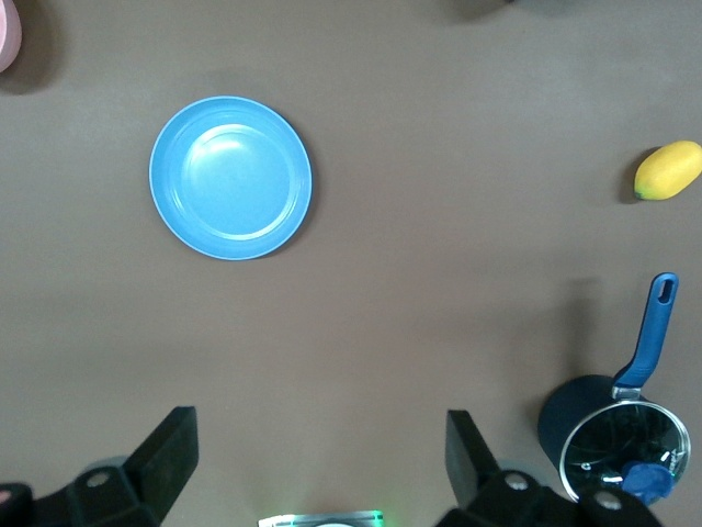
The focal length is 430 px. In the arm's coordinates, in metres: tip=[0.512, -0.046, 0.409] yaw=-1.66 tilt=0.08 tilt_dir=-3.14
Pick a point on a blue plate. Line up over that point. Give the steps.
Blue plate: pixel (230, 172)
Where the gripper would land: (340, 249)
Gap right in the image ≈ -0.138 m
Gap up in the image ≈ 0.101 m
Image right, in the arm's axes = (cos(yaw), sin(yaw)) = (cos(-1.66), sin(-1.66)) = (-0.089, -0.996)
Image up, in the arm's axes = (-sin(yaw), cos(yaw)) = (0.996, -0.089)
Move = gap right * image right + gap up * image up = -0.138 * (-0.089, -0.996) + 0.101 * (0.996, -0.089) = (0.113, 0.128) m
New position = tip + move = (0.512, -0.046) + (0.113, 0.128) = (0.625, 0.082) m
Length of the move = sqrt(0.113^2 + 0.128^2) = 0.171 m
Lined up before moving (within 0.02 m)? 0.171 >= 0.02, so no
